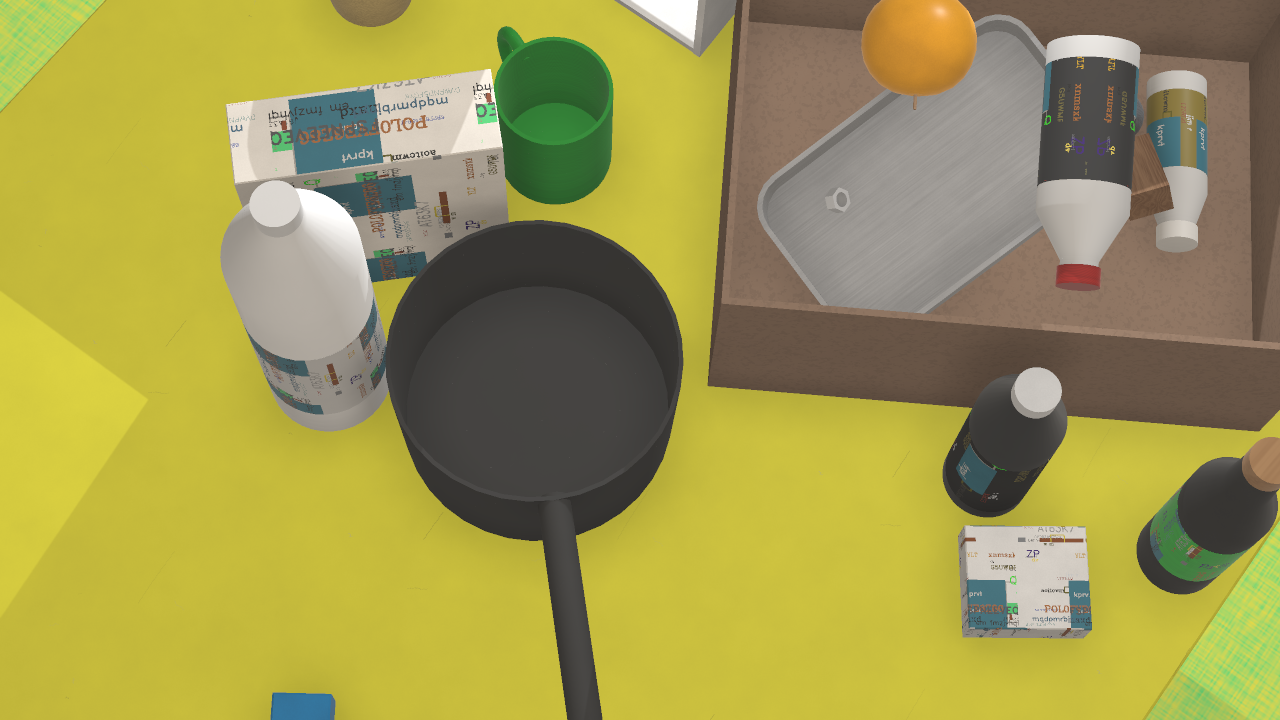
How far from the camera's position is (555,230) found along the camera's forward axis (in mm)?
1534

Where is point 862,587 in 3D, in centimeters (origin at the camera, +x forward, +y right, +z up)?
(156.6, 15.6, -16.0)

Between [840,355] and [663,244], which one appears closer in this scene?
[840,355]

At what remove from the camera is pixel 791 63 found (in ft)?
5.564

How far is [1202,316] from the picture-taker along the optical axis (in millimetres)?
1636

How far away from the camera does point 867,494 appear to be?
158.9 centimetres

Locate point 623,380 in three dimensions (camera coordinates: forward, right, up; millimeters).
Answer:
(1608, -12, -15)

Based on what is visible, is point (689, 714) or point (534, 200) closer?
point (689, 714)

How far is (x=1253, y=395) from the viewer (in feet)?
5.049

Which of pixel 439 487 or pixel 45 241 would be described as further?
pixel 45 241

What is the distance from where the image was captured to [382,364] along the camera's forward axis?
155.3cm

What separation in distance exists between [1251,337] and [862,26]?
37.2 centimetres

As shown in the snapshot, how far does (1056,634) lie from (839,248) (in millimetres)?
317

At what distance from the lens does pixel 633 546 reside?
5.158ft

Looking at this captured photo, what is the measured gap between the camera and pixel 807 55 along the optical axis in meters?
1.698

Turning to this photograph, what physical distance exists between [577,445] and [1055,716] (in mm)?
383

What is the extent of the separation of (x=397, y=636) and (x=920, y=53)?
0.537m
